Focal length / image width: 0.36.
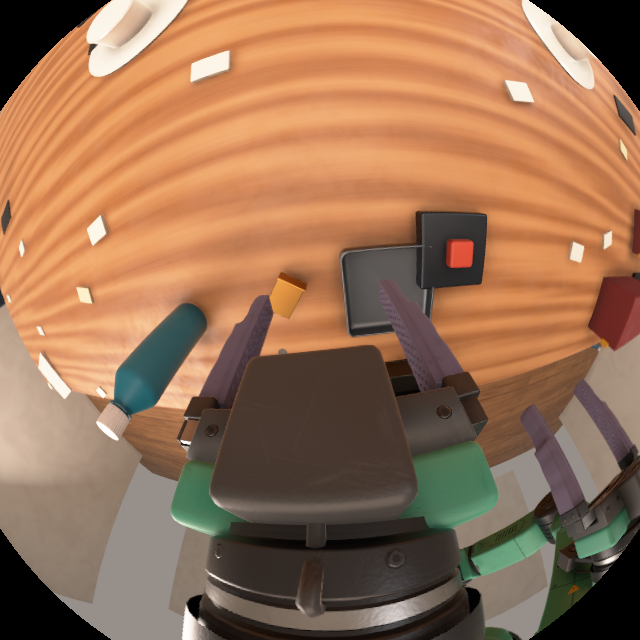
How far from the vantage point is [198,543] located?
2.639m

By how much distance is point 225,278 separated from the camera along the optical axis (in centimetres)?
29.5

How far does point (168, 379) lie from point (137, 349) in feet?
0.171

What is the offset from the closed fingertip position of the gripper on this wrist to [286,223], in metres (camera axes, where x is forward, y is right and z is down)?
(0.090, -0.044, -0.099)

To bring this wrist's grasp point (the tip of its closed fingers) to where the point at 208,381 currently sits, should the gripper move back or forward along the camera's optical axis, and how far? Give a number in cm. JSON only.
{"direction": "back", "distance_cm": 7.6}

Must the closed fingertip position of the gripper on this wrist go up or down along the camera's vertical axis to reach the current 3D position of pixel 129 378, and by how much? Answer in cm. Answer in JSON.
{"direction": "down", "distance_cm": 7.7}

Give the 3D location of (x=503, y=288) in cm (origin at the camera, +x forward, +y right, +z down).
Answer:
(28.7, 29.6, -5.1)

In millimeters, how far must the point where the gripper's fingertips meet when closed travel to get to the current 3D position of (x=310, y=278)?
132

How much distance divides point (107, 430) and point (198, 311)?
21.3 cm

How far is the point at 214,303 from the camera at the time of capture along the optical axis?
0.315 m

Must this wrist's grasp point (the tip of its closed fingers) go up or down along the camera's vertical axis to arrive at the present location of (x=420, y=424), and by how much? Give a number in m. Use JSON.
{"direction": "down", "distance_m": 0.044}

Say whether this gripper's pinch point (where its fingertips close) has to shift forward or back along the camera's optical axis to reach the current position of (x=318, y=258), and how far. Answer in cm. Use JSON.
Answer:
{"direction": "forward", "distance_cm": 11.2}

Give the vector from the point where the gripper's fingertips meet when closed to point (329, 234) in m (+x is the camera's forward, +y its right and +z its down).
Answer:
(0.096, 0.008, -0.086)

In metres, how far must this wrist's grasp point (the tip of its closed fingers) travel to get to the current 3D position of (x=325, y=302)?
0.143

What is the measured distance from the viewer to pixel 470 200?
22.8 cm

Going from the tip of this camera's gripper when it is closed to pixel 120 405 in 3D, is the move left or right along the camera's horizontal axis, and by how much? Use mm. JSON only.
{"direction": "left", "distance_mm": 204}

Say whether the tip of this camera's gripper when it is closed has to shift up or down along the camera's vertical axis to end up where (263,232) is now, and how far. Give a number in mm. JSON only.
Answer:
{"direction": "up", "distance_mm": 91}

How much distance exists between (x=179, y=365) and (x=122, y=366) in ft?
0.262

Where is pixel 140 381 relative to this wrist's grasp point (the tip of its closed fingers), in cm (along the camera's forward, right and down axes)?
(1.4, -19.0, 8.0)

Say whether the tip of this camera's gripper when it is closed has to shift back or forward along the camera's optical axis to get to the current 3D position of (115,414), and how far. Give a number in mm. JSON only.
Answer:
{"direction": "back", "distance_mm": 20}
